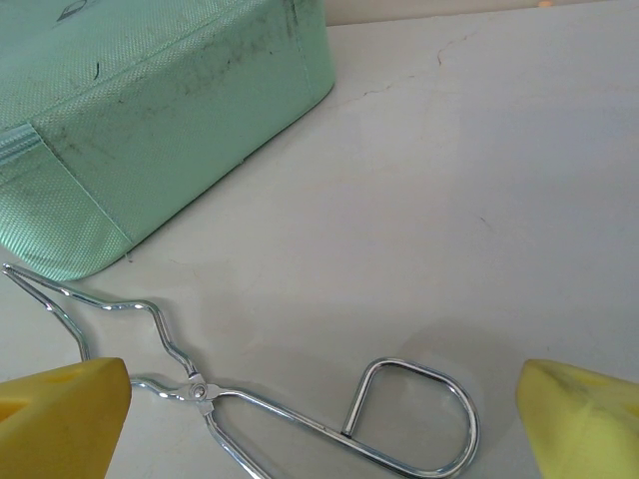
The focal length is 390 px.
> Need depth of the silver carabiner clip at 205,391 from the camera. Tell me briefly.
From the lens, the silver carabiner clip at 205,391 is about 16.4 centimetres away.
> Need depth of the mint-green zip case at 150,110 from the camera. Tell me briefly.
From the lens, the mint-green zip case at 150,110 is about 19.6 centimetres away.
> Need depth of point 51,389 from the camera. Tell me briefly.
From the lens, point 51,389 is about 7.4 centimetres away.
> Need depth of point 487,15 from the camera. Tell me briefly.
From the lens, point 487,15 is about 32.8 centimetres away.
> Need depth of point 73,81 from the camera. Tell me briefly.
From the lens, point 73,81 is about 17.8 centimetres away.
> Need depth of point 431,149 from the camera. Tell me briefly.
From the lens, point 431,149 is about 23.7 centimetres away.
